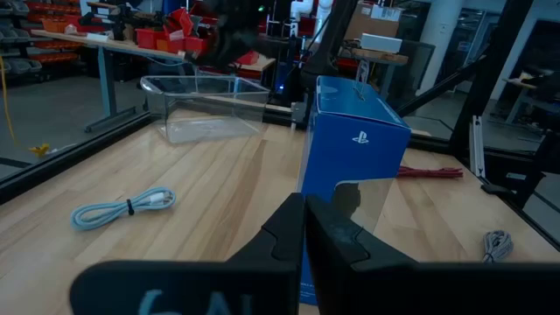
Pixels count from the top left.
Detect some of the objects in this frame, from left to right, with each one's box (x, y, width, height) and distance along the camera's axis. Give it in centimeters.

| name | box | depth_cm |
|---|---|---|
| clear plastic bin | [9, 59, 22, 15] | 345.0 |
| clear plastic bin | [12, 29, 19, 13] | 352.2 |
| clear plastic bin | [26, 60, 16, 12] | 364.4 |
| red plastic bin | [65, 15, 41, 17] | 240.3 |
| light blue coiled cable | [71, 187, 105, 43] | 35.5 |
| red plastic bin | [136, 29, 29, 21] | 220.8 |
| clear plastic bin | [141, 76, 128, 68] | 53.8 |
| red plastic bin | [170, 8, 23, 29] | 217.2 |
| red plastic bin | [184, 37, 24, 15] | 214.4 |
| blue PlayStation box | [298, 76, 113, 228] | 19.5 |
| white box | [360, 33, 42, 20] | 215.9 |
| red cable bundle | [397, 166, 66, 12] | 56.3 |
| gray coiled cable | [482, 230, 32, 33] | 38.0 |

